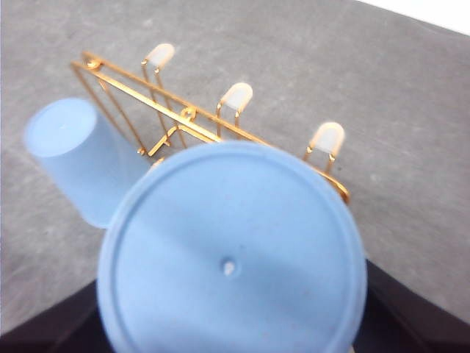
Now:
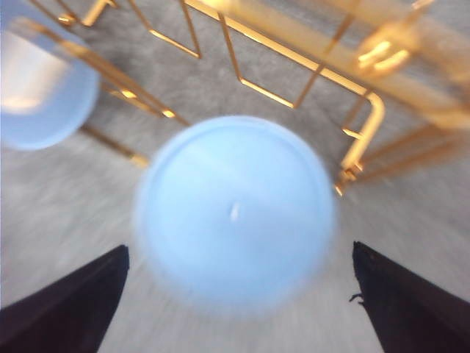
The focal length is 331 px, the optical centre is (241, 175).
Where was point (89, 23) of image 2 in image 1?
[151, 154]
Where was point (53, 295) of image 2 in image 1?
on the gripper
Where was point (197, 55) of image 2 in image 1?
hidden
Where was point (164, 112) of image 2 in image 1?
hidden
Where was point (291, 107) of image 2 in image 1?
hidden
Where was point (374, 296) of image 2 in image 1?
on the gripper
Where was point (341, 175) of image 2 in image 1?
hidden
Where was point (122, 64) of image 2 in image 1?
hidden
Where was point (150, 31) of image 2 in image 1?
hidden
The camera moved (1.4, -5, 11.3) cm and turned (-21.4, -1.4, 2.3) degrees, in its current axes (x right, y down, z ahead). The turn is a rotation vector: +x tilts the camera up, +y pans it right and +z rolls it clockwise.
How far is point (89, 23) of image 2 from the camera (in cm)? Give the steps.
In image 1: (151, 154)
Lens distortion: small
With the camera's turn undone = (151, 154) rotated by (21.4, 1.4, -2.3) degrees = (148, 25)
Disparity in x = 148 - 89 = 59 px
Pixels from centre = 148 - 241 = -93 px
Depth = (focal length · move right - pixels from centre · move ahead) / disparity = (331 · 1.4 - (-93) · 11.3) / 59 = (463.4 - (-1050.9)) / 59 = 1514.3 / 59 = 25.7 cm
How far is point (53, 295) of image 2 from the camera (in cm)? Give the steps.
In image 1: it moves with the camera, so can't triangulate
Estimated depth ≈ 8.7 cm
